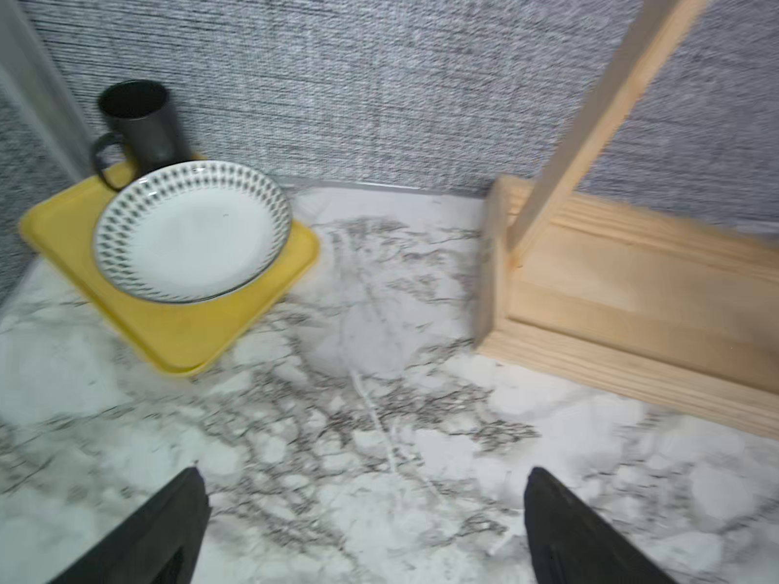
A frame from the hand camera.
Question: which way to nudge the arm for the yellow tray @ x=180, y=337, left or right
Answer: left

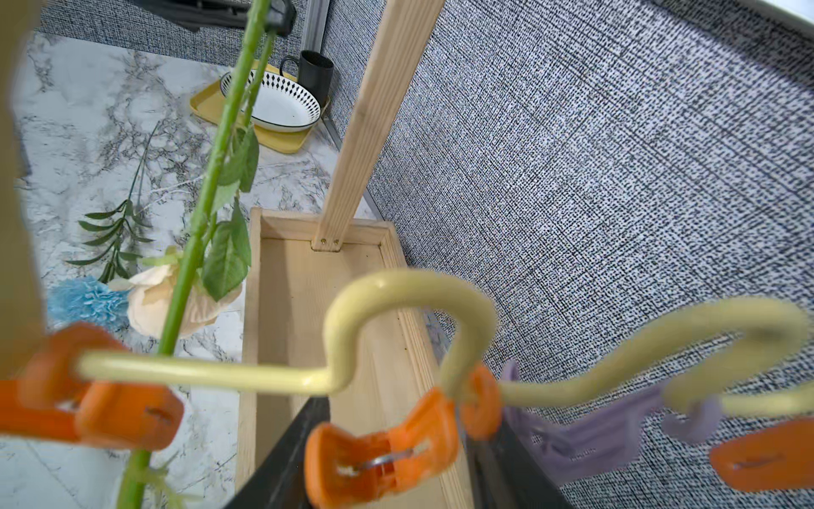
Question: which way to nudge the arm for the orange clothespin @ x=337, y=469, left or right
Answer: left

